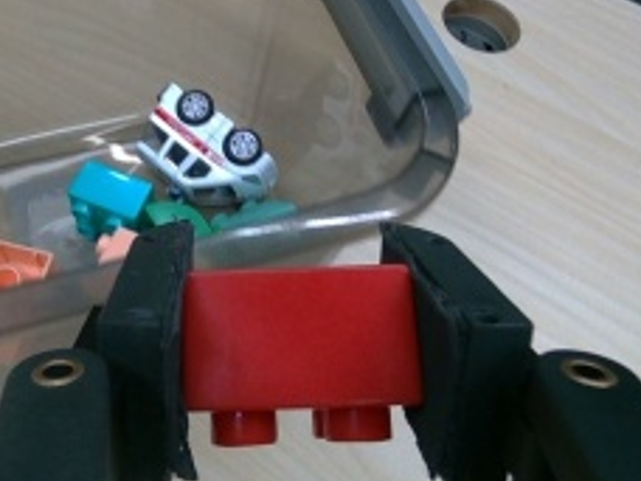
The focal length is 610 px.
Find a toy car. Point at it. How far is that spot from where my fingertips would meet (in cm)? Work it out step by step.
Where the fingertips would meet: at (283, 266), depth ~ 11.2 cm
Toy car: at (209, 156), depth ~ 26.6 cm
Ahead = object depth - fingertip depth = 26.6 - 11.2 = 15.4 cm
Right of the fingertips ~ -2.0 cm
Down from the fingertips ~ -3.9 cm
Straight-line distance = sqrt(ahead**2 + right**2 + down**2) = sqrt(15.4**2 + (-2.0)**2 + (-3.9)**2) = 16.0 cm
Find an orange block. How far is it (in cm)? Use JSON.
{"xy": [7, 265], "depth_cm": 25.2}
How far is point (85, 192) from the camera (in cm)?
26.0
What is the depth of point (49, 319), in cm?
13.8
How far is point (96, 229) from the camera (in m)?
0.27
